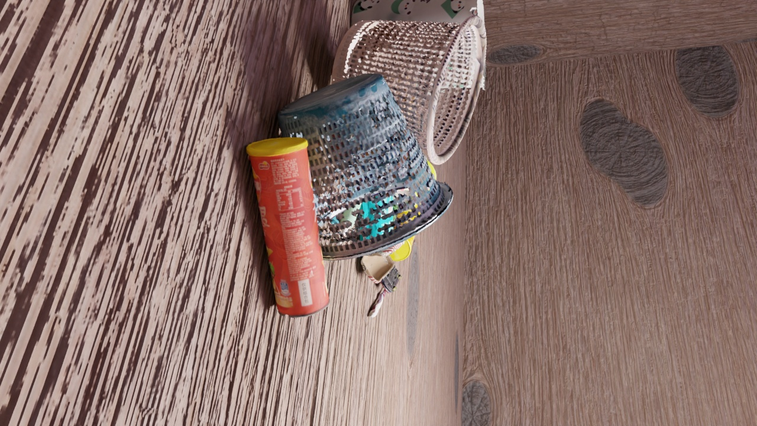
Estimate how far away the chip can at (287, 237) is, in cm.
66.7
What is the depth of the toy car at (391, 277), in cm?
122.2
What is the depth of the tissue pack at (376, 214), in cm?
110.7
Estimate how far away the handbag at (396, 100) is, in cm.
105.8
